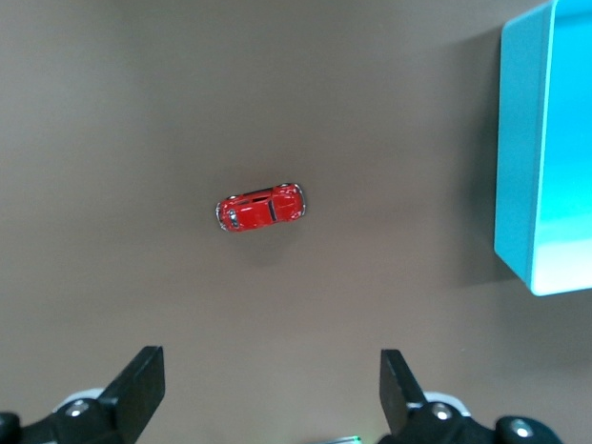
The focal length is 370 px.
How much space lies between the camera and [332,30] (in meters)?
0.416

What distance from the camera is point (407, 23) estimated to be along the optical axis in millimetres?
416

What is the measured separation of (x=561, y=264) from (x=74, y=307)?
667 millimetres

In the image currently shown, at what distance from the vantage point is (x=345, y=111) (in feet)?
1.466

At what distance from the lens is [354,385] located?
591 millimetres

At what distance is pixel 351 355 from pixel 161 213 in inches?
13.85

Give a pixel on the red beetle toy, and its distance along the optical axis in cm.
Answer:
(260,208), 44.9 cm

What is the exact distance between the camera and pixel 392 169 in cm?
47.3

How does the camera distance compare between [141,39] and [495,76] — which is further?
[495,76]

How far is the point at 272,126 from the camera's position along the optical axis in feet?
1.475

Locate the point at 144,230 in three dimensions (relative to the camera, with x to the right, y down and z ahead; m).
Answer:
(-0.200, 0.011, 0.487)

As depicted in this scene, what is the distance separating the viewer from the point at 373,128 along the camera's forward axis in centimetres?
45.5

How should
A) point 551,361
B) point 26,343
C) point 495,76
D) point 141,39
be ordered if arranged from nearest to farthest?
point 141,39 → point 495,76 → point 26,343 → point 551,361

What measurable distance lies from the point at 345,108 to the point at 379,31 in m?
0.092

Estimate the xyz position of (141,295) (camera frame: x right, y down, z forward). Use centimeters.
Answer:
(-21.8, 10.4, 52.0)

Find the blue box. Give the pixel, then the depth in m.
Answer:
(522,152), 0.407 m

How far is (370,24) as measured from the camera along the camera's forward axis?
0.415 metres

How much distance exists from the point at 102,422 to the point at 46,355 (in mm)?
567
